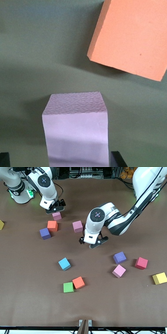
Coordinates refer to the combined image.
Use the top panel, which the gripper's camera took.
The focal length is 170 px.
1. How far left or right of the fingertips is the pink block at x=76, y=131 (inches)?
Roughly 0.6 inches to the right.
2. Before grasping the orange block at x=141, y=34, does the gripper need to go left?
Nope.
